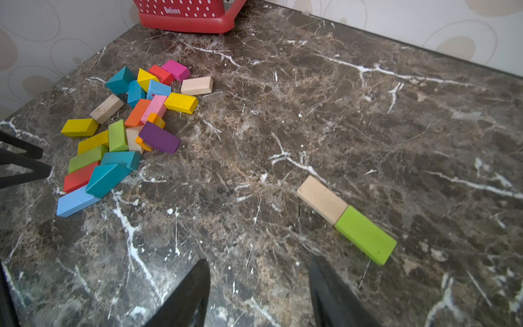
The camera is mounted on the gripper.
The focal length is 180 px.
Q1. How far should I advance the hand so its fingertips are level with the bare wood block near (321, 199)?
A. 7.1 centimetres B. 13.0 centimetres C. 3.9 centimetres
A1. B

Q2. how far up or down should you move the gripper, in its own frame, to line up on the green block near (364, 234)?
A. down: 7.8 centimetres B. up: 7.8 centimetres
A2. A

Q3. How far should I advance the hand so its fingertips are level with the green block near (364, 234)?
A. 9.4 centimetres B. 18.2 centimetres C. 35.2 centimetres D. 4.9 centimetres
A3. A

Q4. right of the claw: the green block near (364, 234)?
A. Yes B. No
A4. A

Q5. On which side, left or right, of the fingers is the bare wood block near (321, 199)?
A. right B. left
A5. A

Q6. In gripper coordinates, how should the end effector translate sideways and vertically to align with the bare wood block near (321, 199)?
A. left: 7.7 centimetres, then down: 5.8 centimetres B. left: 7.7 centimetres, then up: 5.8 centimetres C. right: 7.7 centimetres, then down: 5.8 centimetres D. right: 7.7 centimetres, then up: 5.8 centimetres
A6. C

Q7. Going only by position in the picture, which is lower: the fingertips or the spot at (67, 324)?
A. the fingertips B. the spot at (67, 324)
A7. B

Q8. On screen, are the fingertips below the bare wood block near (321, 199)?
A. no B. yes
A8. B

